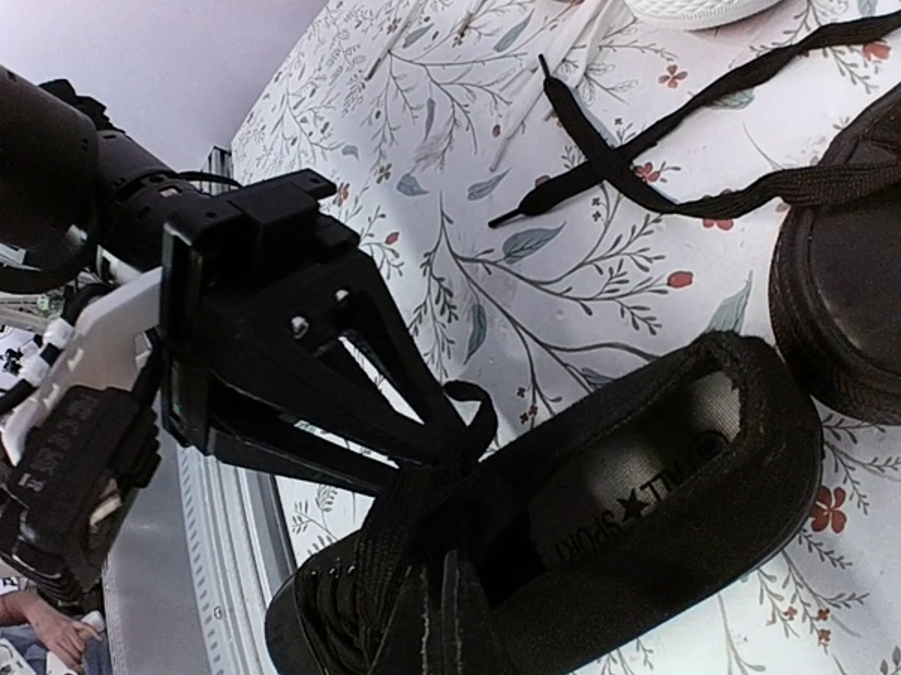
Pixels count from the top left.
Query: Mirror the photo across its vertical centre line. From the dark shoe at (x=841, y=276), which way is the printed insole at (x=608, y=488) now, left or right?
Result: right
Query: Which would be the incorrect pick if the instruction was 'take the one on the right in this view', the printed insole at (x=608, y=488) or the dark shoe at (x=841, y=276)?
Result: the printed insole
Query: Suppose scene points in front of the lens get negative z values. Which object's z is the minimum of the two, the dark shoe at (x=841, y=276) or the printed insole at (x=608, y=488)?
Result: the printed insole
Query: When painting this scene from back to front, would the printed insole at (x=608, y=488) be painted after the dark shoe at (x=841, y=276)?
Result: no
Query: In a top-to-bottom list of what's in the photo, would the printed insole at (x=608, y=488) be placed after the dark shoe at (x=841, y=276)?
Result: yes
